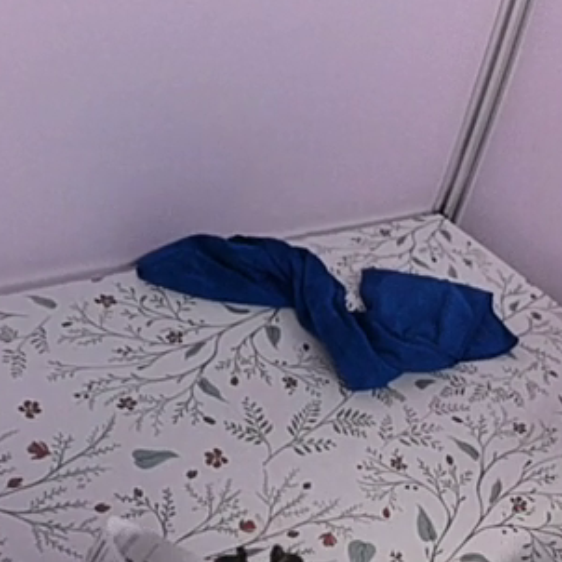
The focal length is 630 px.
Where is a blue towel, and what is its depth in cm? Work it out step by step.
Location: (421, 322)
Edge pixels: (139, 272), (490, 356)
Apparent size = √((490 - 139)² + (356 - 272)²) = 361 px
Physical size ≈ 35.6 cm
Distance = focal length × physical size / apparent size = 630 × 35.6 / 361 = 62.1 cm
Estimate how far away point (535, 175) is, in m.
0.78
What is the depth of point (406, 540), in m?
0.41
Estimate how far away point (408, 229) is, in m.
0.79
